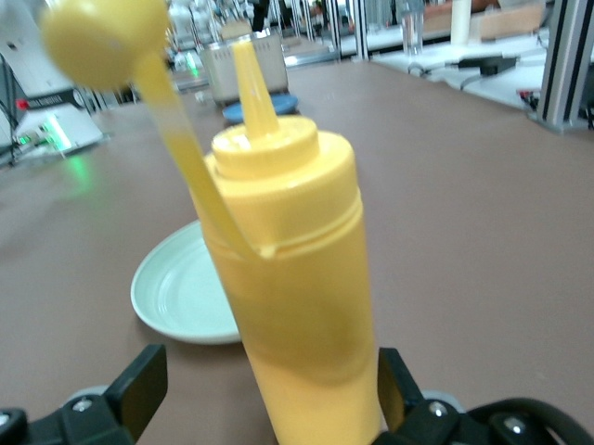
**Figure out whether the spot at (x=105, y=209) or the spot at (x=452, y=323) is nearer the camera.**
the spot at (x=452, y=323)

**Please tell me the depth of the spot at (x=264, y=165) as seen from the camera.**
11.1 cm

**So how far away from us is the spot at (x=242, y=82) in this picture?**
11.7 cm

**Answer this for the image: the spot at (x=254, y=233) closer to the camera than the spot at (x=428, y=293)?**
yes

